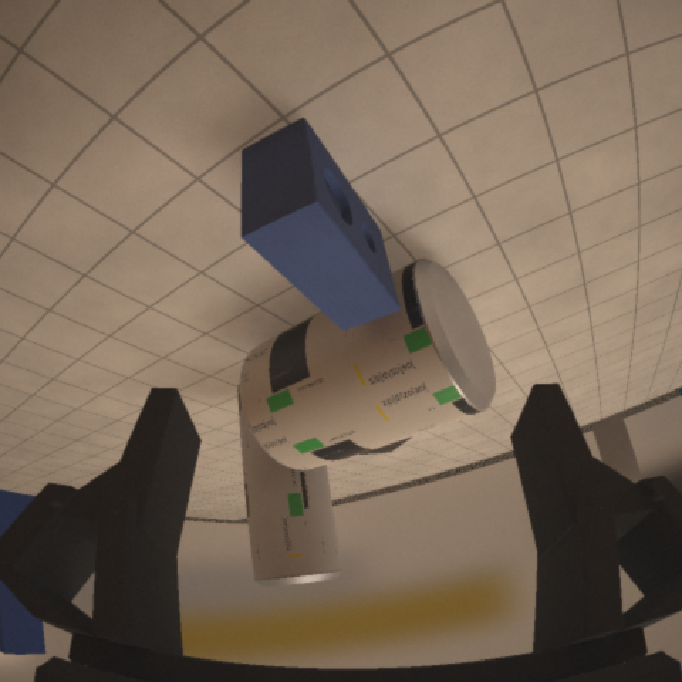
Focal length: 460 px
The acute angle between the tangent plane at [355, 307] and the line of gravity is 90 degrees.
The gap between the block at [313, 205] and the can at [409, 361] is 0.6 centimeters.
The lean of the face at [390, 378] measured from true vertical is 36 degrees.
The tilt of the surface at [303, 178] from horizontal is 90 degrees.
